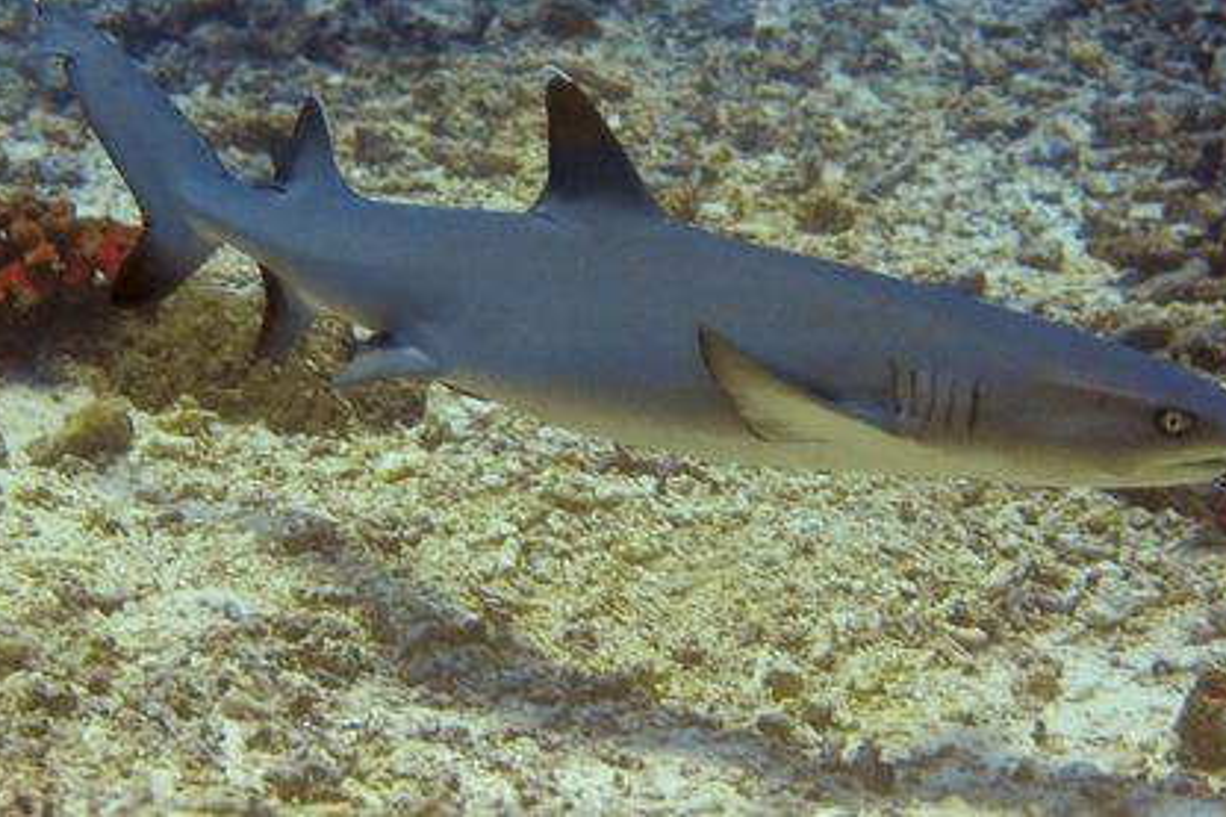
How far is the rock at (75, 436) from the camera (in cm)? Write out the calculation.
Edge pixels: (31, 462), (130, 412)
Real size ≈ 36.0 cm
Apparent size = √((130 - 31)² + (462 - 412)²) = 111 px
Focal length ≈ 1390 px
Depth = focal length · real size / apparent size = 1390 · 36.0 / 111 = 450.8 cm
